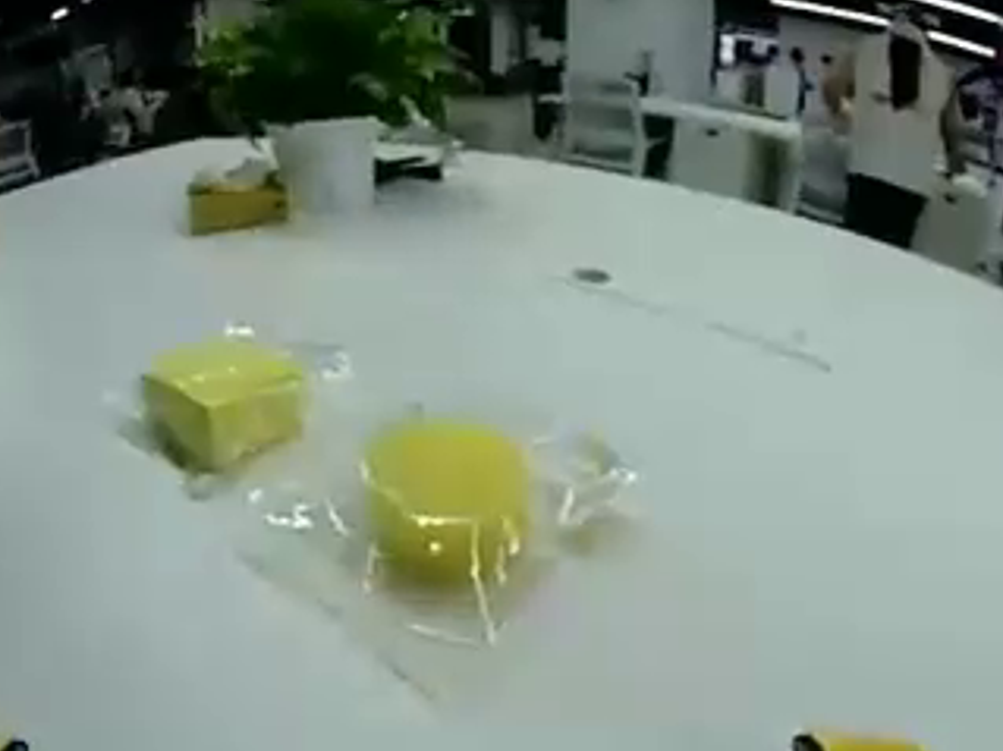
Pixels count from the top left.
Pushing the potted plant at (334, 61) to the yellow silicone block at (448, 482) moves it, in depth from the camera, closer
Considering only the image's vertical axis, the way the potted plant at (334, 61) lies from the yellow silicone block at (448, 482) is up.
